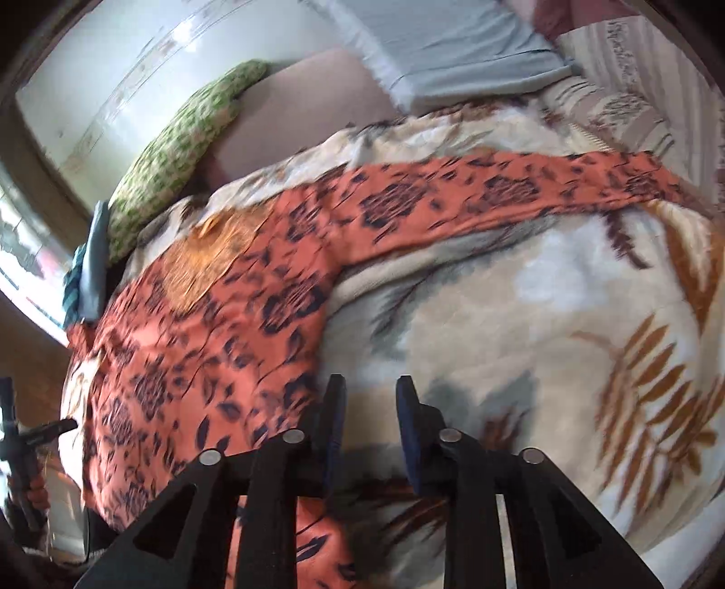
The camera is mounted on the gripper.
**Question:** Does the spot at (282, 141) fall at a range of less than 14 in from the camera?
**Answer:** no

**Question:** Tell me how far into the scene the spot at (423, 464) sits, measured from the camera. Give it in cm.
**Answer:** roughly 7.3 cm

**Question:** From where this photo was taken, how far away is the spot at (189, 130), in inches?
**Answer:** roughly 16.5 in

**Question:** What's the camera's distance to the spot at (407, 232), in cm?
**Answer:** roughly 26.0 cm

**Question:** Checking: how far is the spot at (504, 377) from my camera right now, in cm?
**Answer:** roughly 15.9 cm

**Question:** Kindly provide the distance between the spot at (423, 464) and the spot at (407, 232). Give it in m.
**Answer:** roughly 0.223 m

